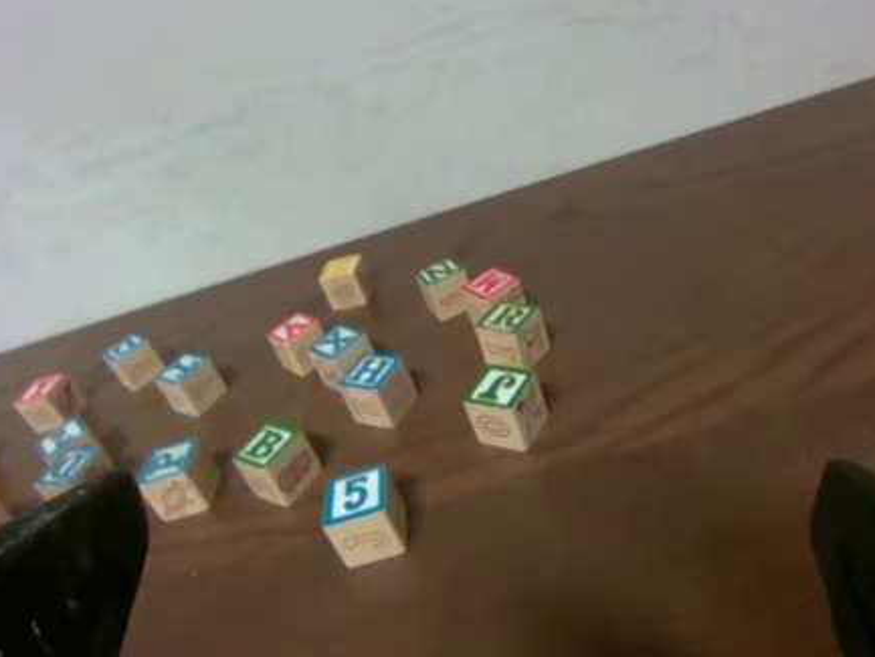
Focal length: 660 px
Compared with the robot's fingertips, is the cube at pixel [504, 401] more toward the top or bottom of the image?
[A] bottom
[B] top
B
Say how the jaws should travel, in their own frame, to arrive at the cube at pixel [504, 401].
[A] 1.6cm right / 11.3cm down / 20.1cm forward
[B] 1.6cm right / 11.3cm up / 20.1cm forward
A
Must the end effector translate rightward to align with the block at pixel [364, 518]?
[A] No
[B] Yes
A
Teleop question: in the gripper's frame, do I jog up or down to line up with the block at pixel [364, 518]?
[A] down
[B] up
A
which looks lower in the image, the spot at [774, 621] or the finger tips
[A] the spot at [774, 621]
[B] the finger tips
A
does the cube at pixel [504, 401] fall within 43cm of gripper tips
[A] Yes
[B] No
A
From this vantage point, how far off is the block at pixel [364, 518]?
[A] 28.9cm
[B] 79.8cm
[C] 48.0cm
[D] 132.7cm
A
